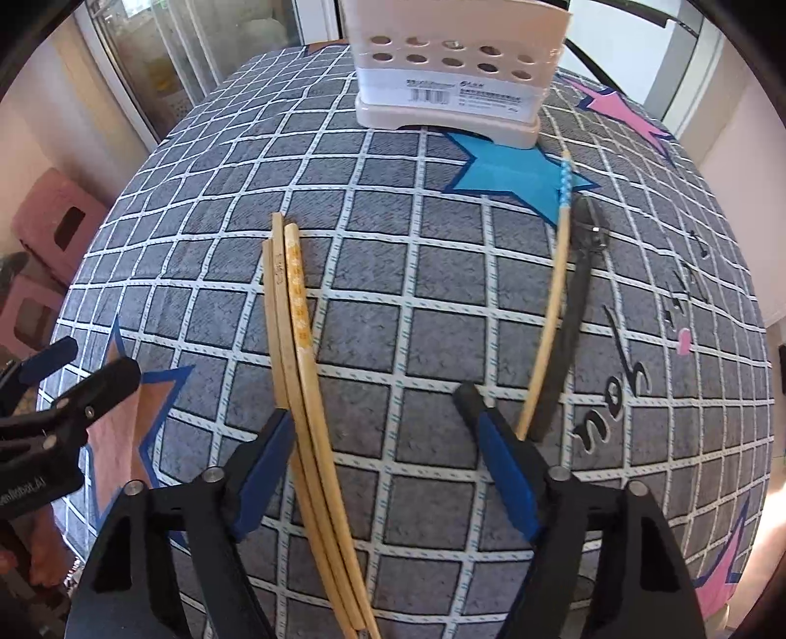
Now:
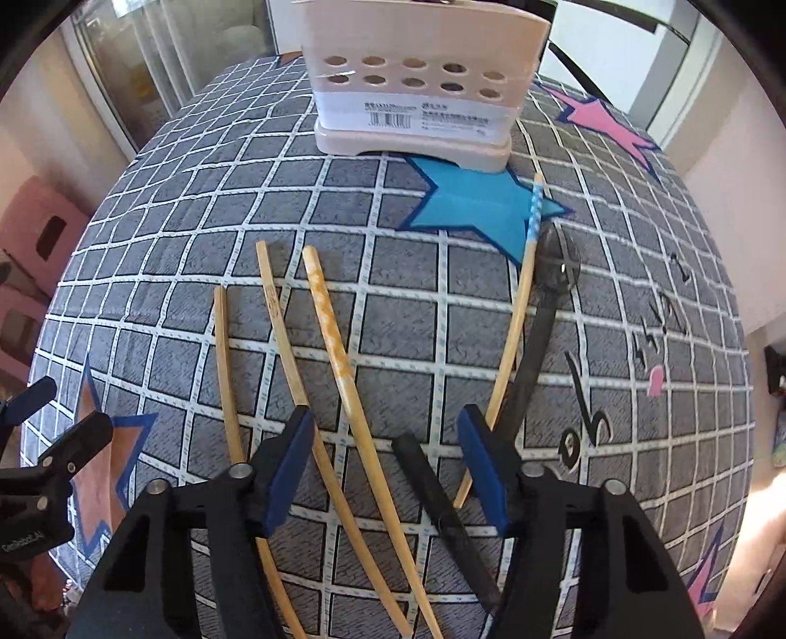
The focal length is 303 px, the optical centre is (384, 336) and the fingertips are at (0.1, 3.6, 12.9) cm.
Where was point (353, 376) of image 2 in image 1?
[409, 318]
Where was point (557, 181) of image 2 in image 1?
[583, 160]
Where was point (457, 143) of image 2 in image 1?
[491, 120]
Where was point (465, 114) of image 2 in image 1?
[499, 92]
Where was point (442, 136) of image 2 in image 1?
[477, 113]
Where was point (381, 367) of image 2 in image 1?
[436, 309]
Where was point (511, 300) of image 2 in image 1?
[550, 255]
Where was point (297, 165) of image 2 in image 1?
[339, 137]
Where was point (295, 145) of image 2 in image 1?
[335, 120]
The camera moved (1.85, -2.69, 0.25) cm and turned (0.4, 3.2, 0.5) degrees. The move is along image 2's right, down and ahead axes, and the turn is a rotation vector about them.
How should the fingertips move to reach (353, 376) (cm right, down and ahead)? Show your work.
In image 1: (409, 318)
Lens distortion: small
With the camera's turn undone = (409, 318) rotated by (-0.4, -3.2, -0.5) degrees = (392, 320)
Parallax in y = 320 - 376 = -56 px
Pixels from centre = 320 - 336 = -16 px
Depth = (focal length × move down - pixels from centre × move ahead) / parallax = (303 × (-2.69) - (-16) × 0.25) / (-56) = (-815.07 - (-4)) / (-56) = -811.07 / (-56) = 14.5 cm
Right of the camera = (x - centre x) × depth / focal length = (353 - 384) × 14.5 / 303 = -1.5 cm
Down from the camera = (y - centre y) × depth / focal length = (376 - 336) × 14.5 / 303 = 1.9 cm
Offset = (right, down, depth) - fingertips = (-1.5, 1.9, 14.5) - (0.1, 3.6, 12.9) = (-1.6, -1.7, 1.6) cm
Between the fingers? no
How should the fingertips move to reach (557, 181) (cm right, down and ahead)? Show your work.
In image 1: (583, 160)
Lens distortion: too large to triangulate
Estimated depth ≈ 19.7 cm
Right of the camera ≈ 14.4 cm
Down from the camera ≈ -12.8 cm
Offset = (right, down, depth) - fingertips = (14.4, -12.8, 19.7) - (0.1, 3.6, 12.9) = (14.3, -16.4, 6.8) cm
Between the fingers? no
